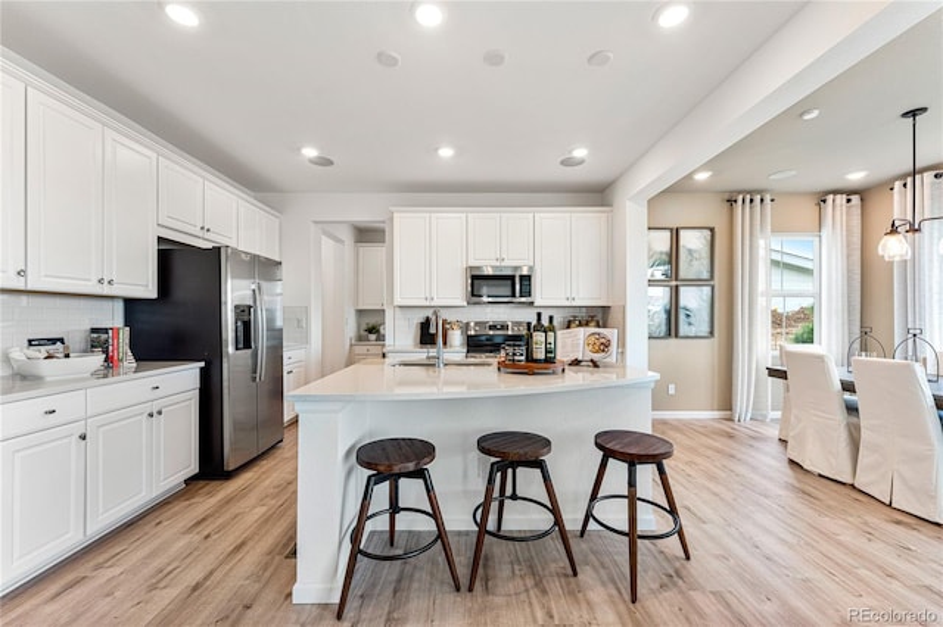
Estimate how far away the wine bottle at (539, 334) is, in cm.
228.1
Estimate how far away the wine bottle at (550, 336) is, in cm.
229.1
